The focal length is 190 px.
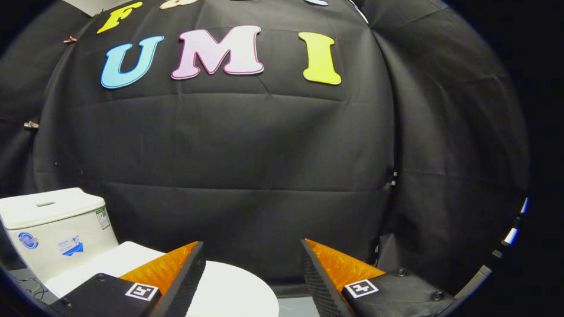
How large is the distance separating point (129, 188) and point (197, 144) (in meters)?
0.350

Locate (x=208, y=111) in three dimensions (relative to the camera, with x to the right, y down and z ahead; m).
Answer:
(-0.251, -0.192, 0.630)

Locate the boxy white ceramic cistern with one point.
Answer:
(55, 229)

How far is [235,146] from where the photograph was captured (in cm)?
64.7

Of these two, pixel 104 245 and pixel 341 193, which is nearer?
pixel 104 245

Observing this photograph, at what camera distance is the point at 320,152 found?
0.699m

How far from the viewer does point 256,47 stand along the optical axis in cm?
65.0

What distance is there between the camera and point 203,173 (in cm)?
62.7

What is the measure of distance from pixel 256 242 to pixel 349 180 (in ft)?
1.456

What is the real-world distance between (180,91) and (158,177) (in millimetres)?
378

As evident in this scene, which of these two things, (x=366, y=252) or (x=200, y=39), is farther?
(x=366, y=252)

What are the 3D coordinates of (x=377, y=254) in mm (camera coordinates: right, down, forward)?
(489, 516, 754)

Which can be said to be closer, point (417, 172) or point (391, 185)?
point (417, 172)

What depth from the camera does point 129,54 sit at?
0.547 meters

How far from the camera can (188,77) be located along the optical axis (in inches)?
24.11

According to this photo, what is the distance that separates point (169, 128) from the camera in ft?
1.981

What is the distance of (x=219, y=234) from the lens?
0.637 m

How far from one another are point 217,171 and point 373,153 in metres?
0.608
